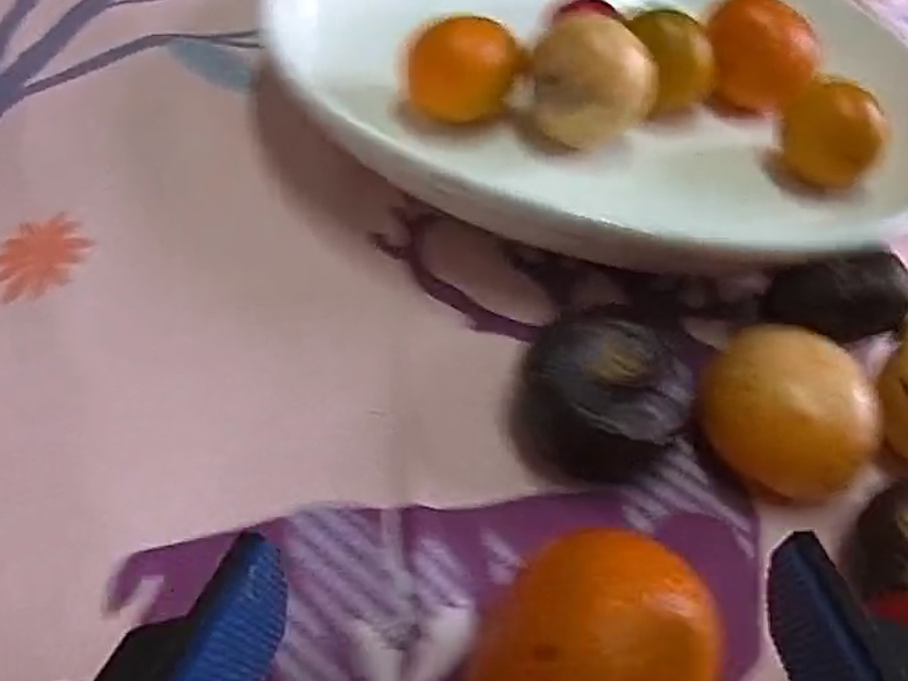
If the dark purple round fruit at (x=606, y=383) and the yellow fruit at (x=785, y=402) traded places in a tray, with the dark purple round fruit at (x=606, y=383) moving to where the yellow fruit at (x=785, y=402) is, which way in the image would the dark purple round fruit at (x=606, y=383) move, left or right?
Right.

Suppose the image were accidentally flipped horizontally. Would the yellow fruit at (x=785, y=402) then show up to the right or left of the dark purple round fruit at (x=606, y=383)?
Left.

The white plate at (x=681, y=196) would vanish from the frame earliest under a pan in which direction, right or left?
Left.

